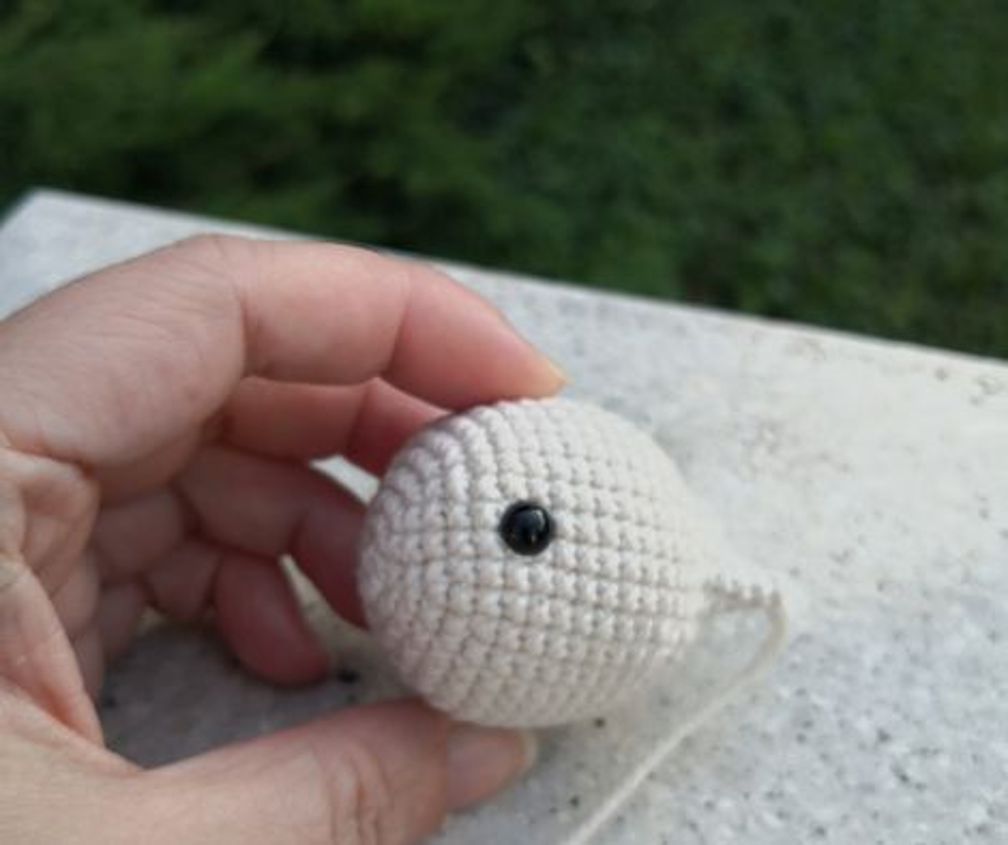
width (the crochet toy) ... 4.4cm
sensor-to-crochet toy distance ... 30.3cm
